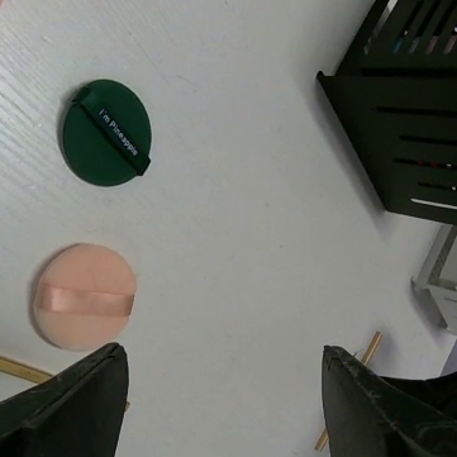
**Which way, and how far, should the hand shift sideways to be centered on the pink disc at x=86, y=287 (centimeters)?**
Left by 7.7 cm.

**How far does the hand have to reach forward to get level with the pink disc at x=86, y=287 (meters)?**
0.089 m.

